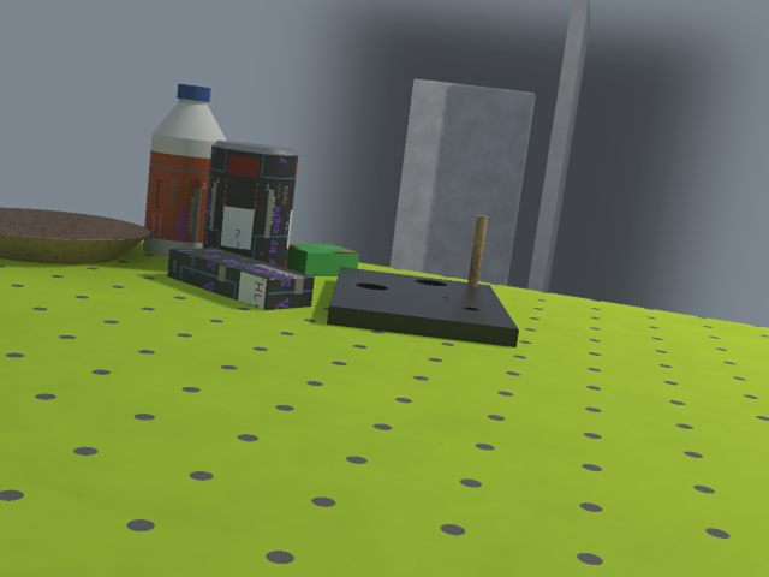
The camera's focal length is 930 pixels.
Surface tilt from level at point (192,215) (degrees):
90 deg
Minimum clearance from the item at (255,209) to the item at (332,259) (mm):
10 millimeters
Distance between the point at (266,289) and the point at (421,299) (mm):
122 millimeters
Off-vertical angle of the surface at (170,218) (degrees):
0 deg
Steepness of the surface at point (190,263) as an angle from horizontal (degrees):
90 deg
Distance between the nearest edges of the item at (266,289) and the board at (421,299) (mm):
15 millimeters
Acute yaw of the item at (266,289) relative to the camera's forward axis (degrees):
49 deg
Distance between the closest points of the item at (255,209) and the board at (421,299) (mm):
47 millimeters
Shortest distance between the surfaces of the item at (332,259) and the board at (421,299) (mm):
21 millimeters
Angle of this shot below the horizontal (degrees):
10 deg
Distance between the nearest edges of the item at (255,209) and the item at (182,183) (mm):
19 millimeters
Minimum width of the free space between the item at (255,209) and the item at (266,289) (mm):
7 millimeters
